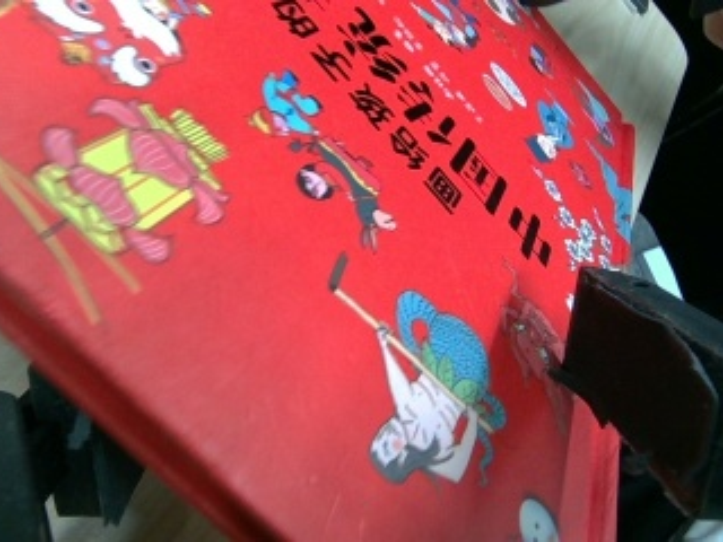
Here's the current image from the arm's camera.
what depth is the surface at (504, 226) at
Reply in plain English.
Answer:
About 12.6 centimetres.
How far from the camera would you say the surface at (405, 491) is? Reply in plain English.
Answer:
It's about 7.1 centimetres away.
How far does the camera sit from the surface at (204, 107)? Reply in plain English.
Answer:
The camera is 8.1 centimetres from the surface at (204, 107).
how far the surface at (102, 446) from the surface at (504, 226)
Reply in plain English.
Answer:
10.1 centimetres or so.
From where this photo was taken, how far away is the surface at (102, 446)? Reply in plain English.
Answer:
About 6.1 centimetres from the camera.
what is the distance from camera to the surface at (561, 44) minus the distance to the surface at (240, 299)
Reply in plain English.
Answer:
17.1 centimetres farther.
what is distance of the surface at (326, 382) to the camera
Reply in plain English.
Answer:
I'd say 7.1 centimetres.
